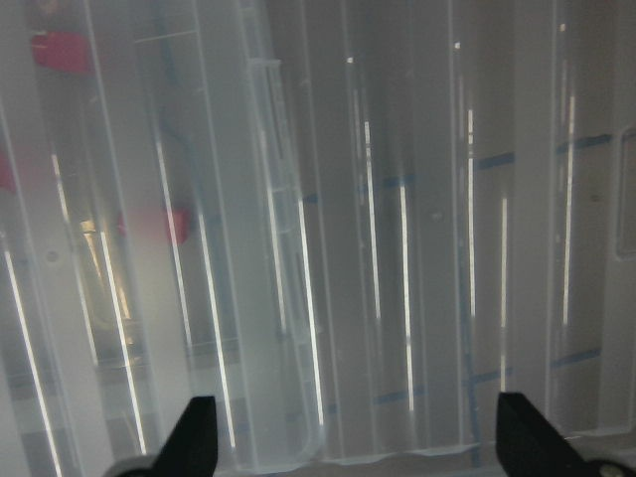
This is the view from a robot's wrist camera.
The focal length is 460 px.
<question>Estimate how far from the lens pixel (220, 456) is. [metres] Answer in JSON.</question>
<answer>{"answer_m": 0.390}</answer>
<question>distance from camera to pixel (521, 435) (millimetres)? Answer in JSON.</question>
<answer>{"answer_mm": 127}</answer>
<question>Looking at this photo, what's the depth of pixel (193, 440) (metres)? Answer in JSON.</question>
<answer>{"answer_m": 0.120}</answer>
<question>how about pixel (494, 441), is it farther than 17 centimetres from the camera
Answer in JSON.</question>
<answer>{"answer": true}</answer>
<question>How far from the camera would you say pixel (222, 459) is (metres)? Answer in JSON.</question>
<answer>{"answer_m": 0.391}</answer>
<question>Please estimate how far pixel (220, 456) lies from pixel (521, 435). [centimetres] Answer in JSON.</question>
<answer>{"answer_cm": 32.8}</answer>
